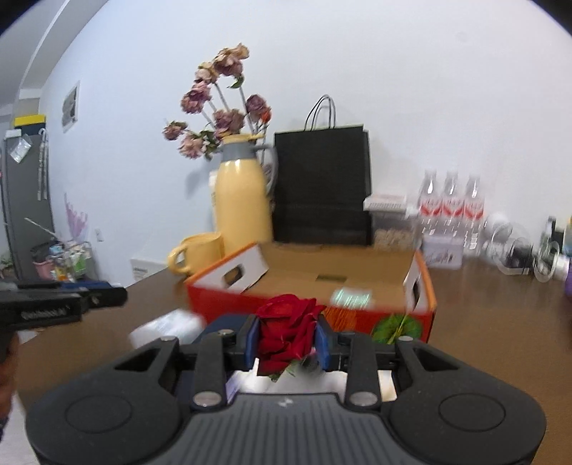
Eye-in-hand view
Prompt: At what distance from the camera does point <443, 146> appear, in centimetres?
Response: Roughly 58.3 cm

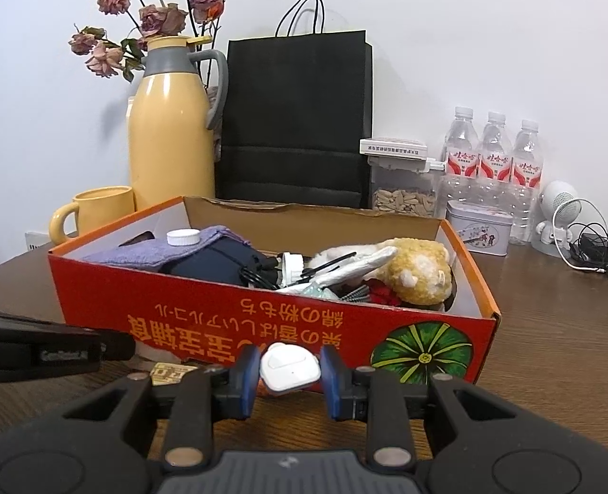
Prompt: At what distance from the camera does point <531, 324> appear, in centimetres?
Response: Roughly 29.9 cm

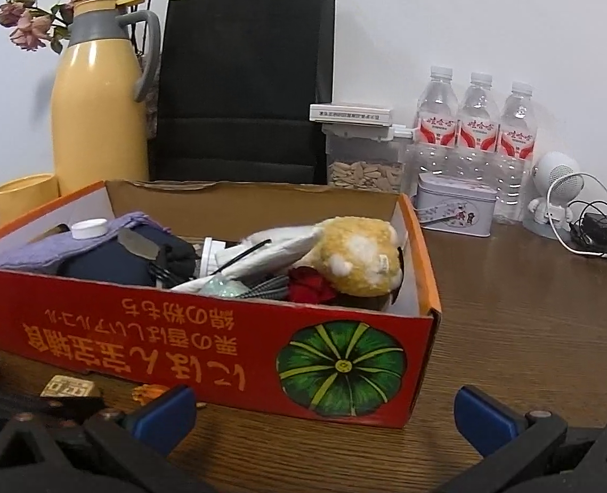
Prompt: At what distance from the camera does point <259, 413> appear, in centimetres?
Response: Roughly 19.4 cm

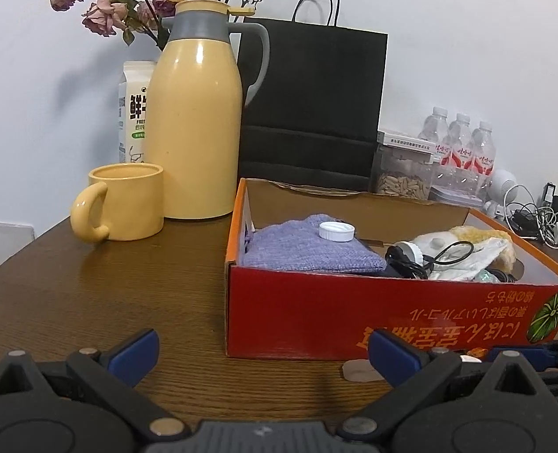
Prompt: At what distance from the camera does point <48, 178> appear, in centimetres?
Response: Roughly 68.2 cm

